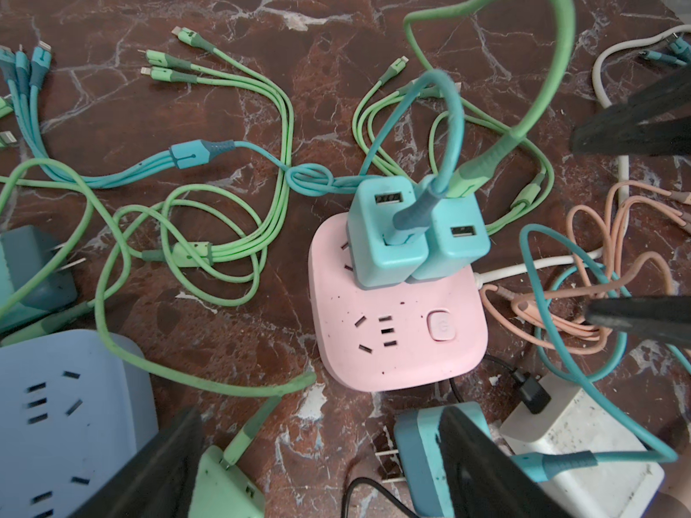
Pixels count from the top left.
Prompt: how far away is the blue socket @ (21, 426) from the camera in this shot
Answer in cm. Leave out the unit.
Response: 11.5

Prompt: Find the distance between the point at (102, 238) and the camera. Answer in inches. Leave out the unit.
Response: 6.8

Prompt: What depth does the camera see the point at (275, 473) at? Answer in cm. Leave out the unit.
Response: 15.8

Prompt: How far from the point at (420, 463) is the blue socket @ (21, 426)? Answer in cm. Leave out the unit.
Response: 18.4

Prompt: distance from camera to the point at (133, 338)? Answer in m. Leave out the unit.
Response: 0.161

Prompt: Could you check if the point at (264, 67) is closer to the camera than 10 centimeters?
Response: No.

